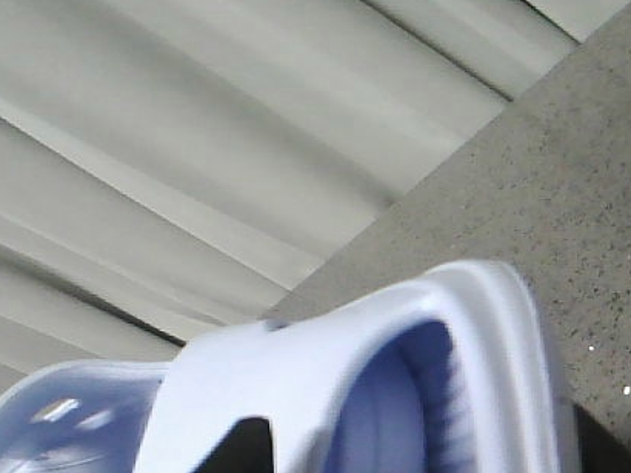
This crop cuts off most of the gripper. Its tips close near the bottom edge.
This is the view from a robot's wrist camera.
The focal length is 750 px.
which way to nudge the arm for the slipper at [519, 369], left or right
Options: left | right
right

